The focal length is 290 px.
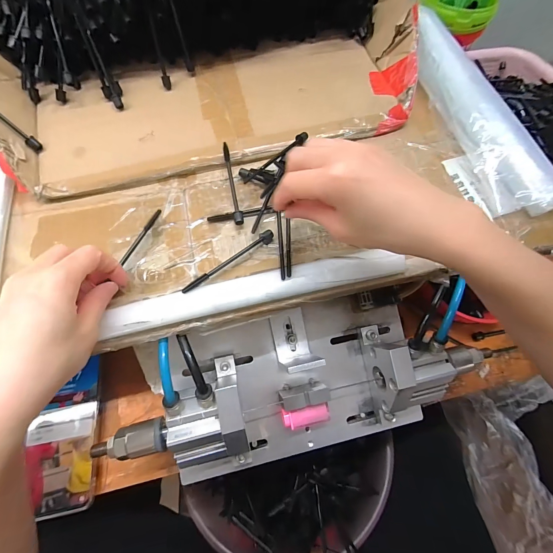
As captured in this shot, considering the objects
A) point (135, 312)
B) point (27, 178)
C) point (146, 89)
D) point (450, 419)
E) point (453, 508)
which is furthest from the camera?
point (450, 419)

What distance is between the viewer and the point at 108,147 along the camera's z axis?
0.317 m

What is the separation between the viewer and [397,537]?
1.321 feet

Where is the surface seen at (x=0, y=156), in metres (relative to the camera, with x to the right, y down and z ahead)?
(-0.269, -0.117, 0.286)

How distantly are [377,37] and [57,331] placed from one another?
482 millimetres

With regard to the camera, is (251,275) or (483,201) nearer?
(251,275)

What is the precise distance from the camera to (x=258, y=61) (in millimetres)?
372

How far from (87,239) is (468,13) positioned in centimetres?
70.6

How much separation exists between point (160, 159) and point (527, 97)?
0.527 metres

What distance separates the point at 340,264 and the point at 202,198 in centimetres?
15.9

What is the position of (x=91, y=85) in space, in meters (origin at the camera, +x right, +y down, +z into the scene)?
(-0.218, -0.225, 0.345)

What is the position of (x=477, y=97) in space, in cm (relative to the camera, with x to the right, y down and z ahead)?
(22.7, -20.2, 33.1)

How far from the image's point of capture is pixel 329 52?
390mm

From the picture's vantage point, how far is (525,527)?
1.745 ft

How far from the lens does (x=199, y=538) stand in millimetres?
426

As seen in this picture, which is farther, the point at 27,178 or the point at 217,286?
the point at 27,178

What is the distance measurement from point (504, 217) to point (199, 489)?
57.2 cm

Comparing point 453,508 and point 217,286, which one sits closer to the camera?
point 217,286

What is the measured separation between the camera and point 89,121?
328 mm

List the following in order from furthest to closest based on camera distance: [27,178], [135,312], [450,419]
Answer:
[450,419] → [27,178] → [135,312]

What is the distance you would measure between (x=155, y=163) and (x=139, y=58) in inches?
6.12

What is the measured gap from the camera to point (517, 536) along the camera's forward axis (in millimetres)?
550

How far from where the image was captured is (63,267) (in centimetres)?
19.1
